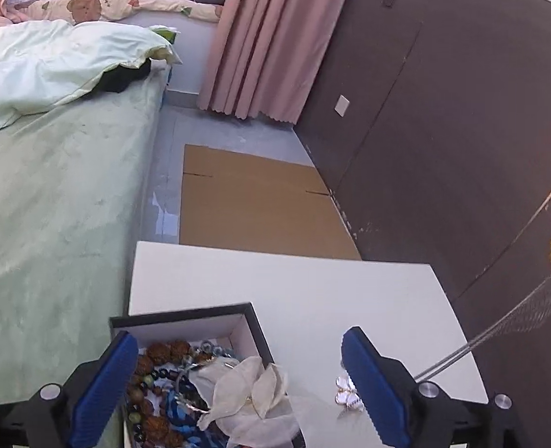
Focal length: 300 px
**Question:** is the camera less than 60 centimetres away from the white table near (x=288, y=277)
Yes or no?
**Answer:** yes

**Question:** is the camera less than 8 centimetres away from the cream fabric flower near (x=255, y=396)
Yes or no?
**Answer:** no

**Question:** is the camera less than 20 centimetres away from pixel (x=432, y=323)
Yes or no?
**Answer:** no

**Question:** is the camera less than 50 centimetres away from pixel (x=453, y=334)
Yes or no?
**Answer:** yes

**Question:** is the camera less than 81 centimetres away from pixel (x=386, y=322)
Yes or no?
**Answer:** yes

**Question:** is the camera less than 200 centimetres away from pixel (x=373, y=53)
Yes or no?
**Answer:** yes

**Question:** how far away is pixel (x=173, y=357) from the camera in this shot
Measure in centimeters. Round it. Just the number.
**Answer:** 20

